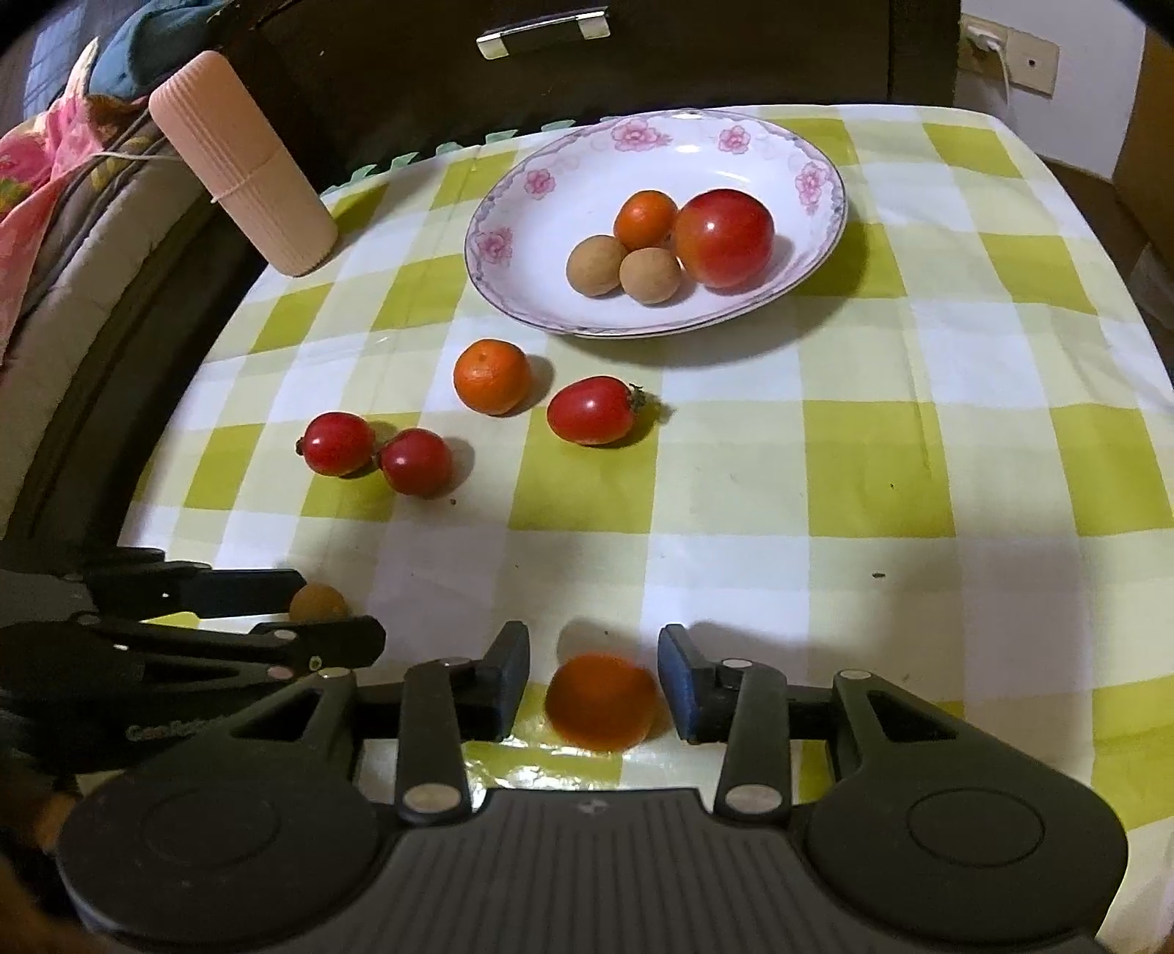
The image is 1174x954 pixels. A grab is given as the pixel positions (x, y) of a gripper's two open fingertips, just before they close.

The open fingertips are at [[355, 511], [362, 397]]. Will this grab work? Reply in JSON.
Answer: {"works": true}

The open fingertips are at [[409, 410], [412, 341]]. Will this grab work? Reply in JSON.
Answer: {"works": false, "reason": "misses"}

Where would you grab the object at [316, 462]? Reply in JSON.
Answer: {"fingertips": [[320, 500], [368, 409]]}

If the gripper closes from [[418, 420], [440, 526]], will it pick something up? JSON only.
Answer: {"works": true}

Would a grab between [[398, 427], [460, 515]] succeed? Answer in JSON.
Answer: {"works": true}

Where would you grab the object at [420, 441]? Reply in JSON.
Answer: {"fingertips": [[383, 514], [464, 429]]}

